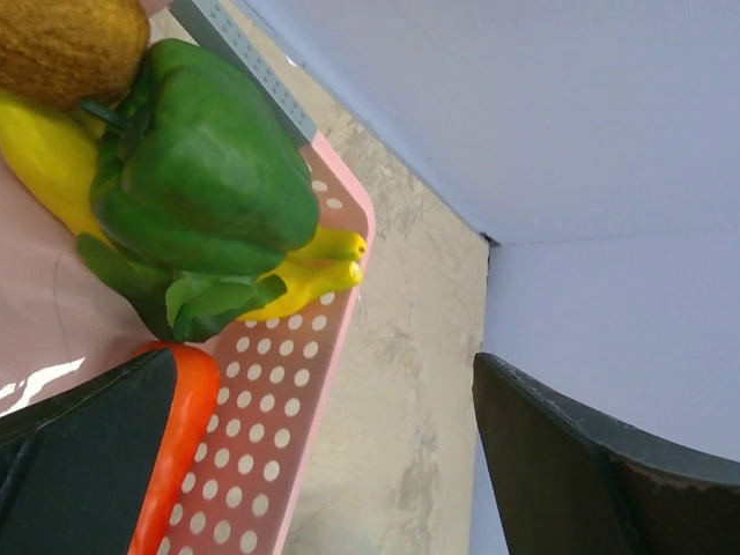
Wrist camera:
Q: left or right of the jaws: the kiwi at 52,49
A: Left
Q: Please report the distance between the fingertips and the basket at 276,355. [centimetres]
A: Roughly 11.1 centimetres
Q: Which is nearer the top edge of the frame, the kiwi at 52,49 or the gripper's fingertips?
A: The kiwi at 52,49
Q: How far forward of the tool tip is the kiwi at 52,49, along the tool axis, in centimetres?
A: Roughly 7.1 centimetres
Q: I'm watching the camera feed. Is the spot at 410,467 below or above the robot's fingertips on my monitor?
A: Below
